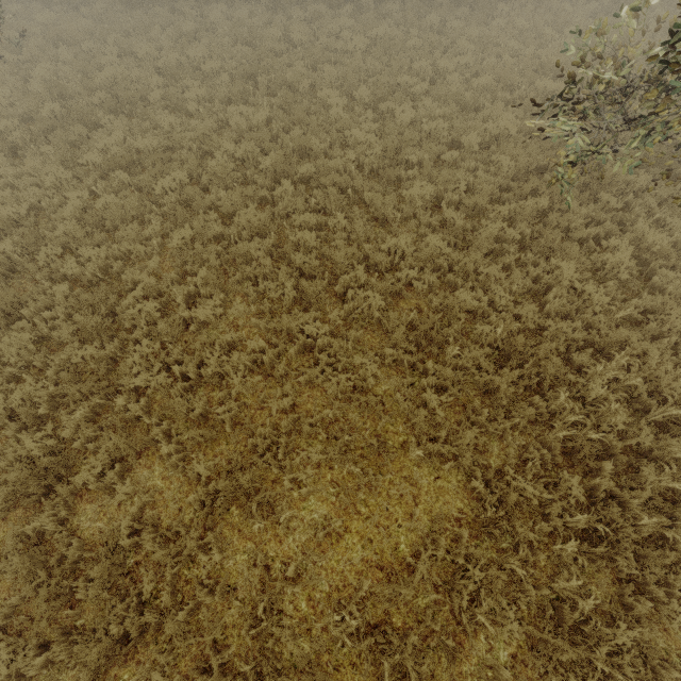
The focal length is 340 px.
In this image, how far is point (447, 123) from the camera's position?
9.03 m

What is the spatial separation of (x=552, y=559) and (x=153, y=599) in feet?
17.5

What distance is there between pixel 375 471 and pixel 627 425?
4049mm

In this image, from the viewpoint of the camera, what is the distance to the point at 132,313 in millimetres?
6531

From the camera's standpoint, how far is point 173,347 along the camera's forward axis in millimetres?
6227

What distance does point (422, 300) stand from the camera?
6.90 m

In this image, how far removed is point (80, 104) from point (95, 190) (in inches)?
168

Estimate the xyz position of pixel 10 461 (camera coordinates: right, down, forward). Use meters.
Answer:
(-4.98, 1.82, 5.13)

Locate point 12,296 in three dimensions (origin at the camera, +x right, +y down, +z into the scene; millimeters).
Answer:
(-6202, -834, 6434)

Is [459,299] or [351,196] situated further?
[351,196]

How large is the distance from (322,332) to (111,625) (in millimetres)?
4758

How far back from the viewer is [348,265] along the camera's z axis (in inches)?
281

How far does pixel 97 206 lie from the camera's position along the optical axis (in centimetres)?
786

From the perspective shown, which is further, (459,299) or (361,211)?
(361,211)

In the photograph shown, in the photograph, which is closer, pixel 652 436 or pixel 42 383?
pixel 652 436

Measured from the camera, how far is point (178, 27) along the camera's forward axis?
1268 centimetres

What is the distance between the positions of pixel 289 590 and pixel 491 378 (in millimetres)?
4424

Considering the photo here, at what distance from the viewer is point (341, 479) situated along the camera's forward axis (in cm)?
521

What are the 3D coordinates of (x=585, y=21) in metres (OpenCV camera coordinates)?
(8.88, -11.54, 12.33)

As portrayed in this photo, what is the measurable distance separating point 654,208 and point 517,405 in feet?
21.3

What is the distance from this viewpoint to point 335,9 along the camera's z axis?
45.9 feet

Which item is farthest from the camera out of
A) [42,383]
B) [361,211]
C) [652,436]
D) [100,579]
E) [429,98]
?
[429,98]

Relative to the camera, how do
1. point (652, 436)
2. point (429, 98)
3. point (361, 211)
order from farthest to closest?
point (429, 98), point (361, 211), point (652, 436)
